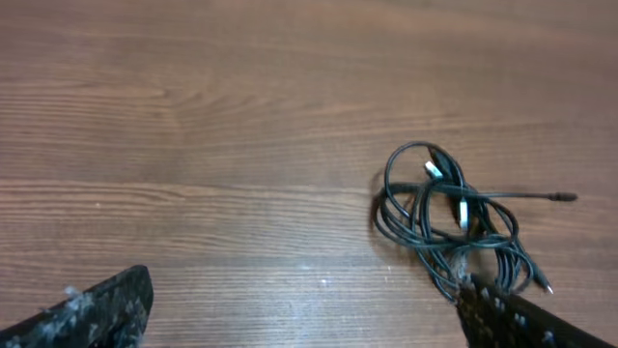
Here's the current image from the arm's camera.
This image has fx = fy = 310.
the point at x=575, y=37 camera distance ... 59.5 cm
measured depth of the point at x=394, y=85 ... 43.1 cm
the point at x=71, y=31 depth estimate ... 38.0 cm
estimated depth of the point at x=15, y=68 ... 33.8 cm
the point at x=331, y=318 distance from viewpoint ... 26.4 cm
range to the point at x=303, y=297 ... 26.9 cm
